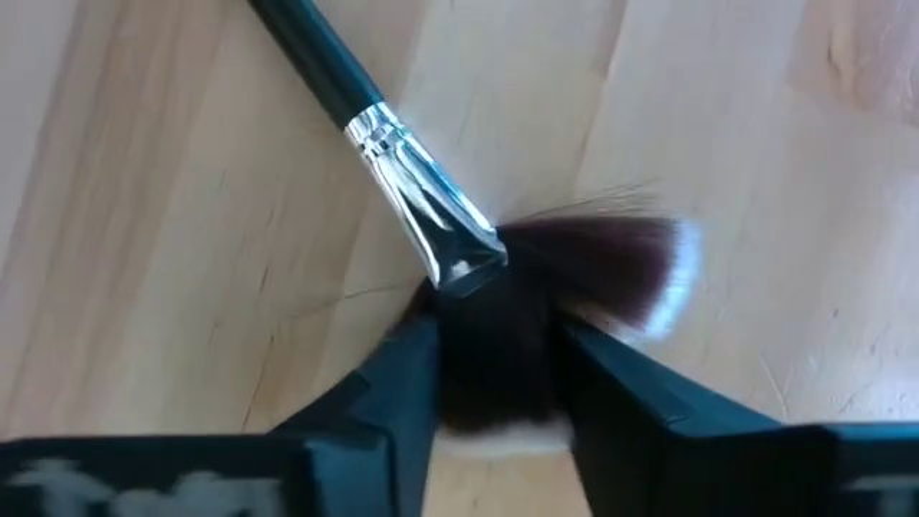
To point right at the fan brush at pixel column 432, row 216, the image-frame shift for the gripper is up.
The fan brush at pixel column 432, row 216 lies to the gripper's left.
From the viewpoint of this photo, the fan brush at pixel column 432, row 216 is 0.094 metres away.
